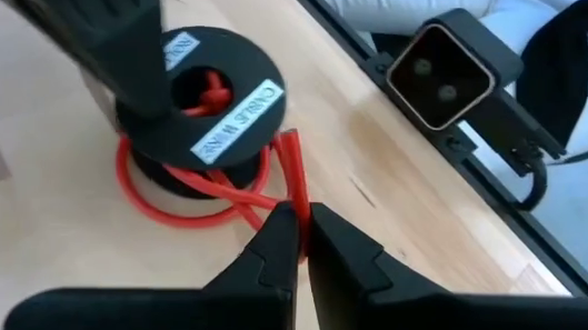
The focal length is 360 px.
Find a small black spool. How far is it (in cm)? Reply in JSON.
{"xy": [165, 137], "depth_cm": 13.1}
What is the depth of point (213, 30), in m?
0.149
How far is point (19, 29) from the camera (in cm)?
17.9
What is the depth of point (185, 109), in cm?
14.6
